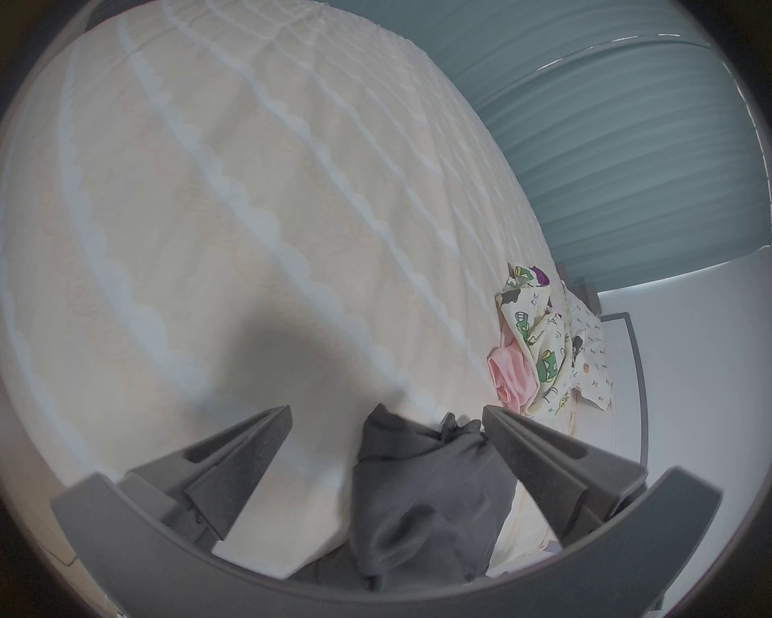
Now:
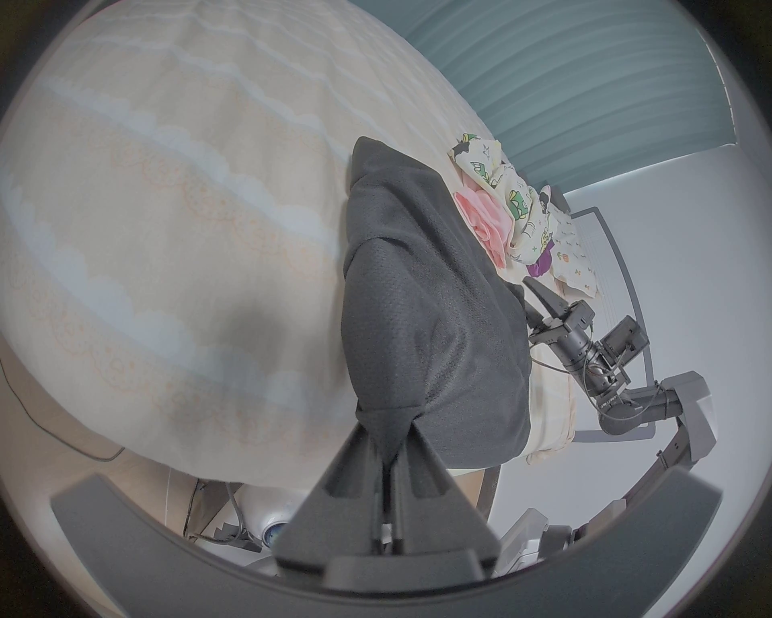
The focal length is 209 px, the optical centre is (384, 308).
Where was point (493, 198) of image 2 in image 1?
[525, 360]
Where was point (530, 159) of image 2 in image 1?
[573, 253]
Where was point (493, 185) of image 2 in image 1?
[531, 342]
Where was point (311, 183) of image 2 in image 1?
[341, 422]
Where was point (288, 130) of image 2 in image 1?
[327, 346]
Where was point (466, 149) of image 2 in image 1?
[515, 298]
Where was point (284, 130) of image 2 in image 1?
[322, 349]
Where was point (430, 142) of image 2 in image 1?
[481, 290]
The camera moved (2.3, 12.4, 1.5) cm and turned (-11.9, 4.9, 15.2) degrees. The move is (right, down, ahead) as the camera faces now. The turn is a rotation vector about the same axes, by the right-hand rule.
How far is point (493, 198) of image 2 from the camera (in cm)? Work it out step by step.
In image 1: (525, 360)
Lens distortion: too large to triangulate
Depth ~ 25.8 cm
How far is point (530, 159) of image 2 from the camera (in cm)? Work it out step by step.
In image 1: (573, 253)
Lens distortion: too large to triangulate
Depth ~ 118.1 cm
